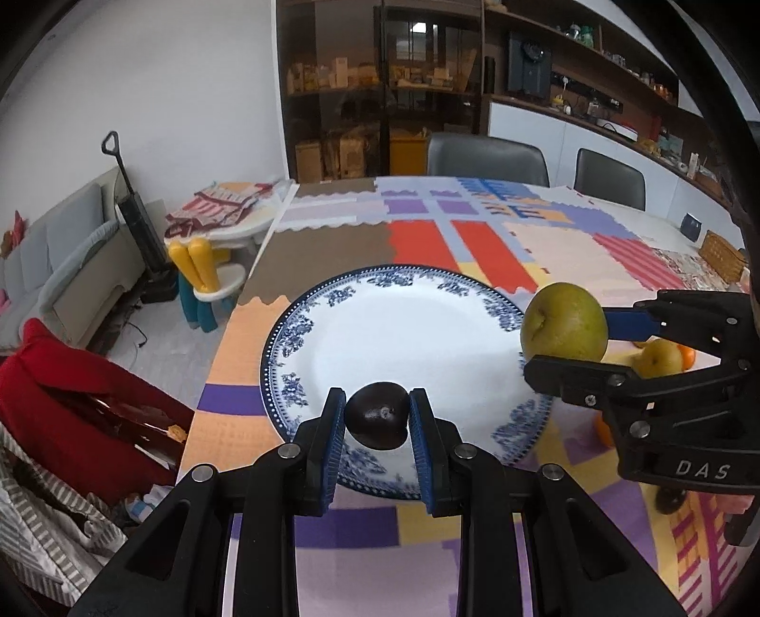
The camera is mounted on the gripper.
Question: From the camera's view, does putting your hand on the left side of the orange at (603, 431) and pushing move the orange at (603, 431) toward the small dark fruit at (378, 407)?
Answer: no

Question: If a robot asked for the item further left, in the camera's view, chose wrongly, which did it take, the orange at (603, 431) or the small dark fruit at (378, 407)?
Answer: the orange

